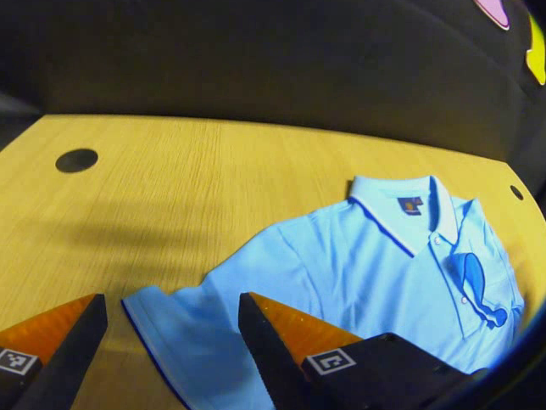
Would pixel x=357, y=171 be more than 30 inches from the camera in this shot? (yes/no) No
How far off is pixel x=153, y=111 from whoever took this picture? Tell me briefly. Pixel x=153, y=111 sits 12.4 inches from the camera.
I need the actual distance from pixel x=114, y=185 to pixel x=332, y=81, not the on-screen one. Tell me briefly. The real-world distance between pixel x=114, y=185 and pixel x=332, y=81 is approximately 11.5 inches.
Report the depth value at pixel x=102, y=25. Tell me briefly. From where the picture was taken, pixel x=102, y=25 is about 7.0 inches away.
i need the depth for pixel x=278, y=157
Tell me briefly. Pixel x=278, y=157 lies at roughly 13.1 inches from the camera.
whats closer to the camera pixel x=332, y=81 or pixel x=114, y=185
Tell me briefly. Out of pixel x=332, y=81 and pixel x=114, y=185, closest to the camera is pixel x=114, y=185.
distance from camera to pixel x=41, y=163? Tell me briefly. Measured from the camera, pixel x=41, y=163 is 8.7 inches away.
